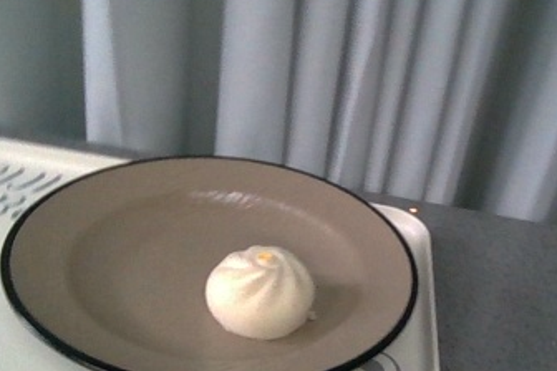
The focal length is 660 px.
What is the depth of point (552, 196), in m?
0.59
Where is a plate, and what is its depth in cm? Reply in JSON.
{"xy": [110, 257], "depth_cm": 40.7}
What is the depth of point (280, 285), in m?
0.36
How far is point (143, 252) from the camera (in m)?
0.42
